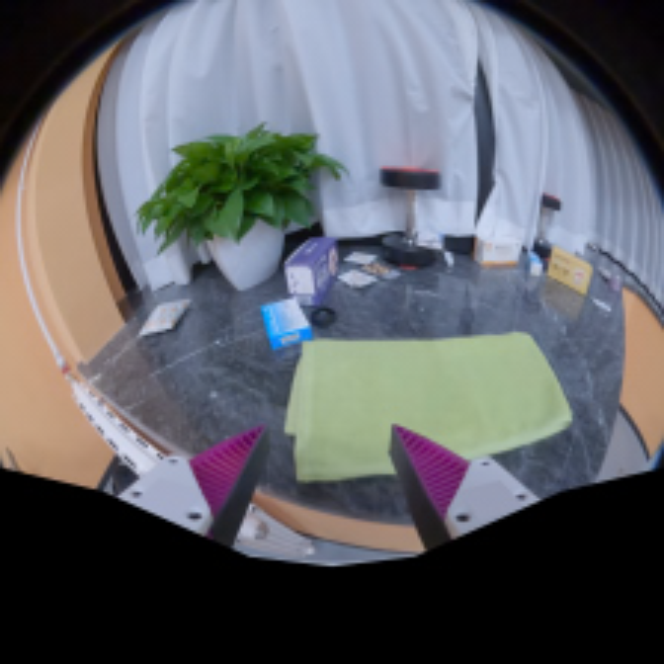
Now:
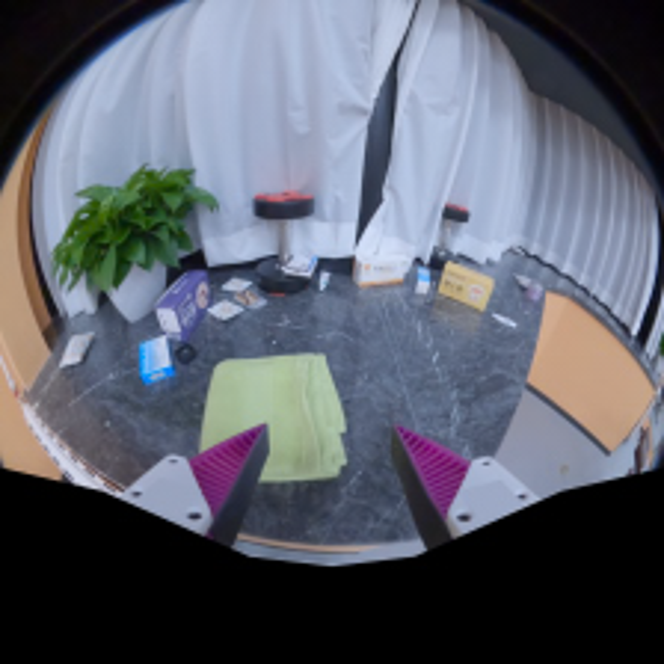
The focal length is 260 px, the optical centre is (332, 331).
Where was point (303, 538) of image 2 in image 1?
hidden
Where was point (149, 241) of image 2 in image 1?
[277, 197]
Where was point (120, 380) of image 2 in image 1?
[232, 346]
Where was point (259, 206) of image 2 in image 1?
[388, 176]
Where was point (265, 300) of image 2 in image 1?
[397, 272]
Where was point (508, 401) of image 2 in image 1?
[617, 373]
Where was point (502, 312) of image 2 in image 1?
[599, 298]
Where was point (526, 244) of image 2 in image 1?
[599, 241]
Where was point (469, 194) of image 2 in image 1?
[557, 185]
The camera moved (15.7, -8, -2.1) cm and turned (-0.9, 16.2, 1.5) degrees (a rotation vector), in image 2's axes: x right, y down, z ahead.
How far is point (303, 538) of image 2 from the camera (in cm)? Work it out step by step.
Same point in image 1: hidden, so can't triangulate
Depth by eye ≈ 25.4 cm
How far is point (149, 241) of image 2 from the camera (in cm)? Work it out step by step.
Same point in image 1: (277, 197)
Lens distortion: too large to triangulate
Depth by eye ≈ 44.2 cm
